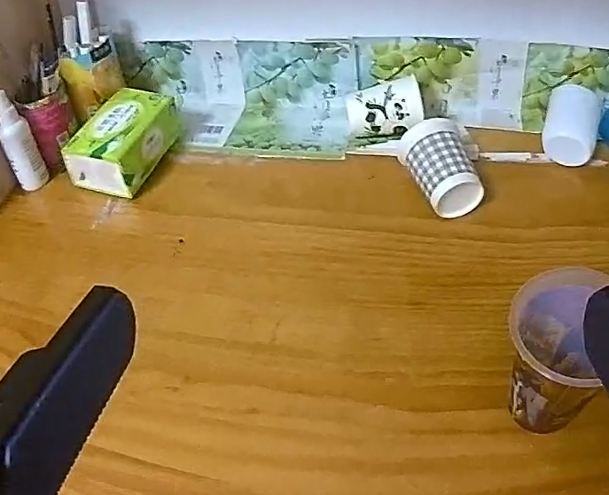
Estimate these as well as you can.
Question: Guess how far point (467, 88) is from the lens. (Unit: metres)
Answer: about 0.632 metres

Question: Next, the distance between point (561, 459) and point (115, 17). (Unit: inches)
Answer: about 28.2 inches

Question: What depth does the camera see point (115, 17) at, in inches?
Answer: about 26.1 inches

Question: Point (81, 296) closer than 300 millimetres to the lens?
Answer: no

